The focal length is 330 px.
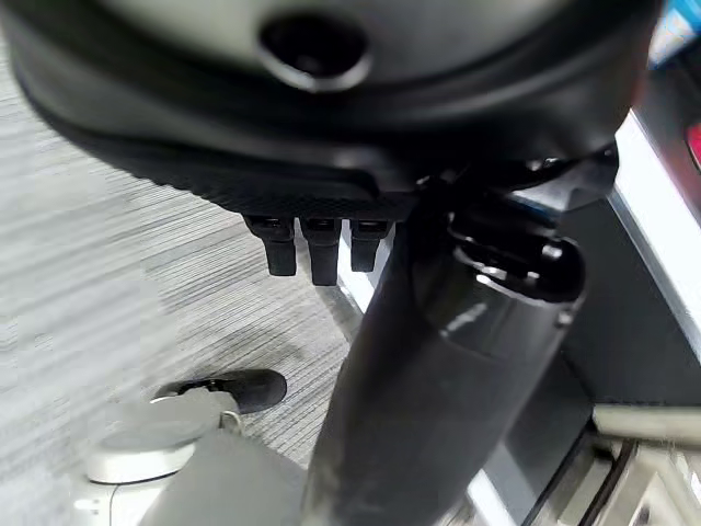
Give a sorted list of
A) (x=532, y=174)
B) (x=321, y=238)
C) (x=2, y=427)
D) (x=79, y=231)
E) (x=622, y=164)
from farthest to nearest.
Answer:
(x=79, y=231) > (x=2, y=427) > (x=622, y=164) > (x=321, y=238) > (x=532, y=174)

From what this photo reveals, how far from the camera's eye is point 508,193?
0.064 meters

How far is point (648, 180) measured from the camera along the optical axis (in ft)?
0.795

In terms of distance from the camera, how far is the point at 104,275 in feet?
1.851

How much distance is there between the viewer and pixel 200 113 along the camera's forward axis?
5.2cm

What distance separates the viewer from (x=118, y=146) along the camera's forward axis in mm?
58

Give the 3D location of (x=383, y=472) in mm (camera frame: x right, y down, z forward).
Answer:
(4, 47, 80)

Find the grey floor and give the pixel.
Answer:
(130, 251)

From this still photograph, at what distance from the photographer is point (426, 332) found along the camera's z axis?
0.217 ft

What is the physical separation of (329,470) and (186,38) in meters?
0.097

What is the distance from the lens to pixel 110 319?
553 mm

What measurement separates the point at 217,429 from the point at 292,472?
112 millimetres

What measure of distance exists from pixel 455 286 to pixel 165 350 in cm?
63.6

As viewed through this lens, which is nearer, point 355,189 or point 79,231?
point 355,189

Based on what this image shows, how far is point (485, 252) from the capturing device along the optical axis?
61 mm

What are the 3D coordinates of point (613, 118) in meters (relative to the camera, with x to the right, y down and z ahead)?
(0.041, -0.026, 0.055)

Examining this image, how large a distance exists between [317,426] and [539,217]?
0.658 meters

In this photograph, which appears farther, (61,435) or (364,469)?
(61,435)
